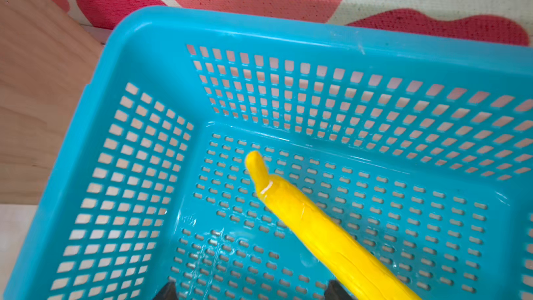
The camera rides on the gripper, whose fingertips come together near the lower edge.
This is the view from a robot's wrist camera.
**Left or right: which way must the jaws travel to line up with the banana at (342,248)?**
Confirmed: right.

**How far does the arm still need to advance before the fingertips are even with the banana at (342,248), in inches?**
2.3 inches in the pointing direction.

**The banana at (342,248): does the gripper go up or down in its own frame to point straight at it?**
Move the gripper down.

